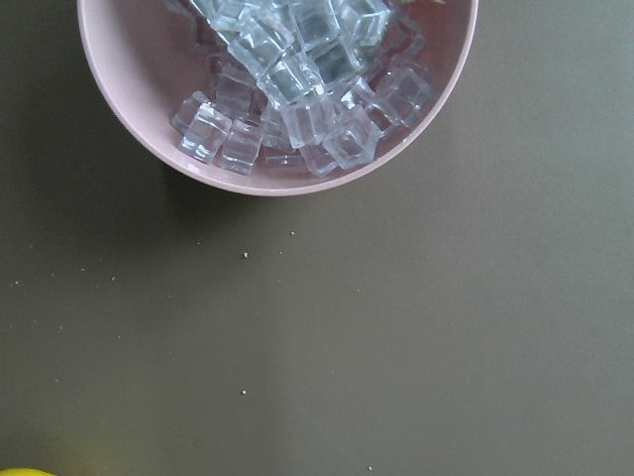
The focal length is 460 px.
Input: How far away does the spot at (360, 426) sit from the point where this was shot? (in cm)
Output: 33.3 centimetres
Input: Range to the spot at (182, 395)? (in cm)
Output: 33.7 centimetres
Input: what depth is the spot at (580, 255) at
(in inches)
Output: 12.6 inches
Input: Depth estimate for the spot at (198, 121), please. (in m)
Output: 0.250 metres
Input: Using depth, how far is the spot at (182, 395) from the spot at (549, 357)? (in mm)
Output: 265 millimetres
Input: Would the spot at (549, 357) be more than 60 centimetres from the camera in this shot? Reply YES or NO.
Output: NO
